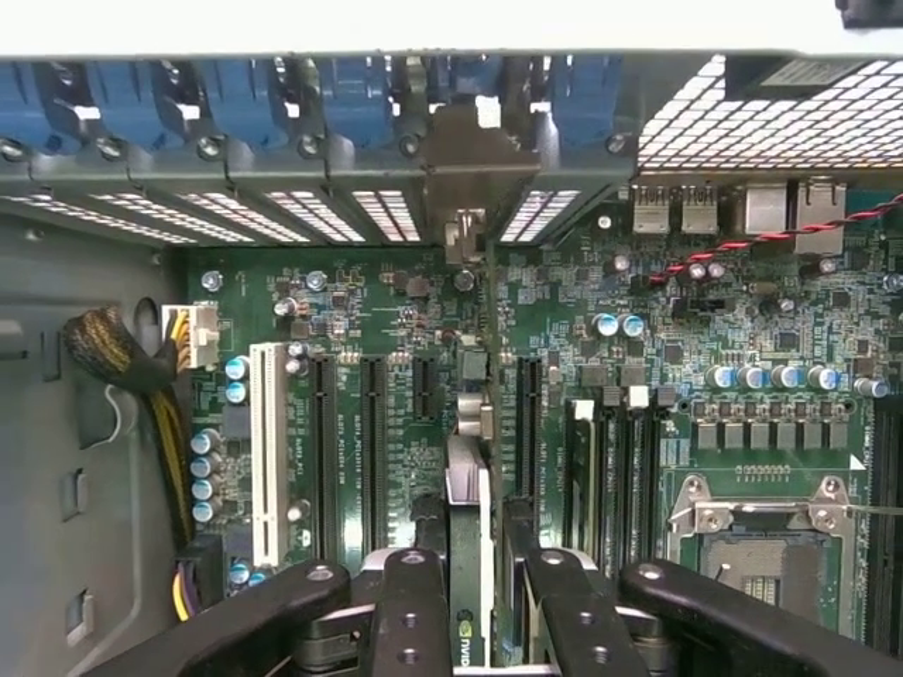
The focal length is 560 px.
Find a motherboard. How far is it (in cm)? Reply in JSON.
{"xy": [682, 416], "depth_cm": 22.1}
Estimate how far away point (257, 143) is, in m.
0.10
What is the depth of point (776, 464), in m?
0.22
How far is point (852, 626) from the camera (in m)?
0.22
